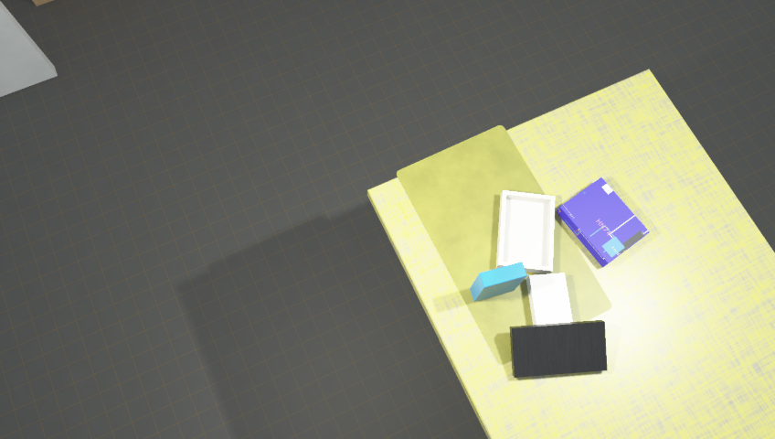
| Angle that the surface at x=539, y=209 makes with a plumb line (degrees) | 90 |
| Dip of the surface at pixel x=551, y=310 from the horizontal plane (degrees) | 0 |
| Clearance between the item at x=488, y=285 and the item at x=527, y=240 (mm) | 14 |
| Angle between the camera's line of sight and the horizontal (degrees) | 71 |
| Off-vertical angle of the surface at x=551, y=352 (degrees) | 69 |
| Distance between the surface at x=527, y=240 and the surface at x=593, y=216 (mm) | 116 |
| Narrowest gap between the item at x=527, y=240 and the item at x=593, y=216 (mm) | 7 |
